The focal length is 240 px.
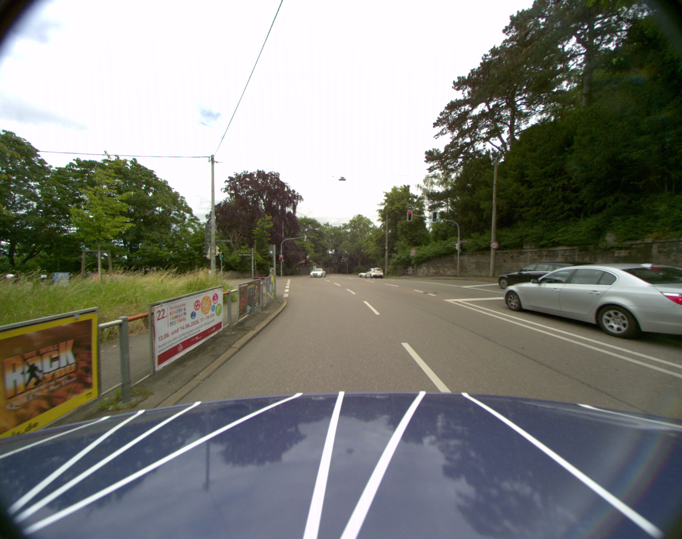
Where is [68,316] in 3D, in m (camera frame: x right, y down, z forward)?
(-5.20, 0.84, 4.54)

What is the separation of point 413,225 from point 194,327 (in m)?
36.3

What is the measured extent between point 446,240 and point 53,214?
1509 inches

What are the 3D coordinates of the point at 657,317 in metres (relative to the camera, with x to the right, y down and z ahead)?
(5.40, 0.76, 4.10)

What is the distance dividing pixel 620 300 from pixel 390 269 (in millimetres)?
32376

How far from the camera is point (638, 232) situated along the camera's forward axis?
437 inches

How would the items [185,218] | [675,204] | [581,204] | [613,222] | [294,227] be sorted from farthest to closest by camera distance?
[294,227], [185,218], [581,204], [613,222], [675,204]

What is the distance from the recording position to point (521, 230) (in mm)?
18264

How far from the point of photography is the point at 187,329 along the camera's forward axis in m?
3.81

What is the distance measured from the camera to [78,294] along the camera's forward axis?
6756 mm

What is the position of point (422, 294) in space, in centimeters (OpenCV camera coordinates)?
(460, 128, 1372)

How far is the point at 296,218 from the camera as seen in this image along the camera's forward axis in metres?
44.5

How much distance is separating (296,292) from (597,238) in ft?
57.7

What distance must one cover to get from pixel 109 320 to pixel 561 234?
71.1ft

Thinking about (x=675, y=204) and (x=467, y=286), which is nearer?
(x=675, y=204)

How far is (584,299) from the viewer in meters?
5.30

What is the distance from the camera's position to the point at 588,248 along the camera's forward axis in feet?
44.5

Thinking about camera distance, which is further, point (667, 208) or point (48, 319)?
point (667, 208)

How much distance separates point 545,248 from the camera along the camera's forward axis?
55.1 feet

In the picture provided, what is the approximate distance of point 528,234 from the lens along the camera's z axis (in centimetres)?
1775

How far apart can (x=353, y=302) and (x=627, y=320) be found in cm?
845

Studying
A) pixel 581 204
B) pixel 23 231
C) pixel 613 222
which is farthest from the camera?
pixel 23 231
